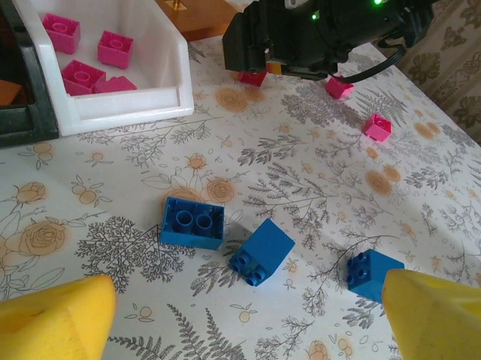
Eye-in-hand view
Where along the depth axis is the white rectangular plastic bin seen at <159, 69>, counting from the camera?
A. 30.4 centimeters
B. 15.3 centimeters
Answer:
A
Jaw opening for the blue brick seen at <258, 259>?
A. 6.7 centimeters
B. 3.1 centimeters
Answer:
B
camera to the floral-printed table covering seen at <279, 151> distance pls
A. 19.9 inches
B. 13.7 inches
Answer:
B
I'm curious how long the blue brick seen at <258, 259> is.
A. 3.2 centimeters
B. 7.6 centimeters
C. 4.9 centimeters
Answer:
C
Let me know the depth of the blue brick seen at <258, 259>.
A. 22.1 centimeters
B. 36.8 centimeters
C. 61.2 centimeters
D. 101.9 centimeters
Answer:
A
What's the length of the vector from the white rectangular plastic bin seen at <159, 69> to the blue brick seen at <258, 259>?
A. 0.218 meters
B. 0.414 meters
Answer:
A
